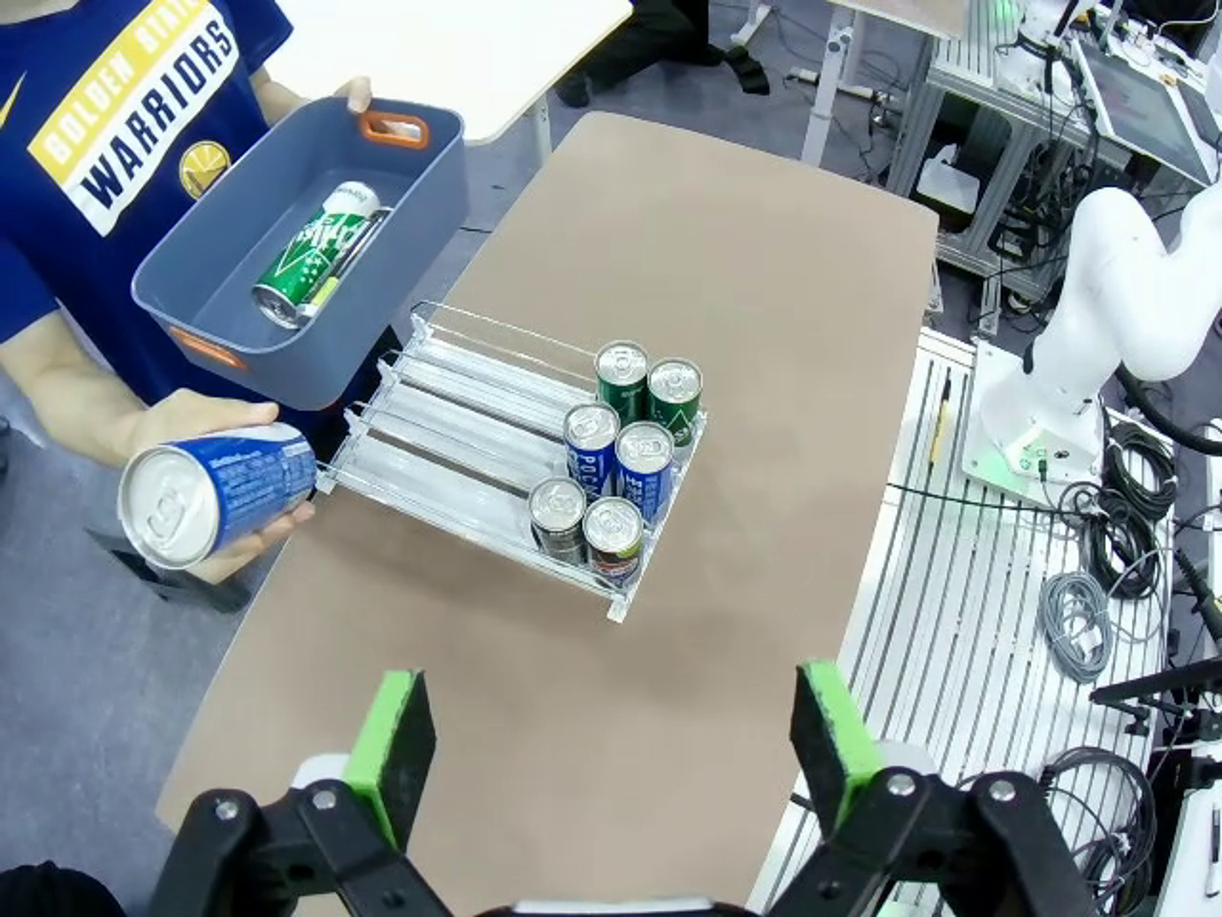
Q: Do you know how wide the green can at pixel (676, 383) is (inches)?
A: ~1.8 in
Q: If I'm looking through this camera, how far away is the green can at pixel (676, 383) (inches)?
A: ~24.8 in
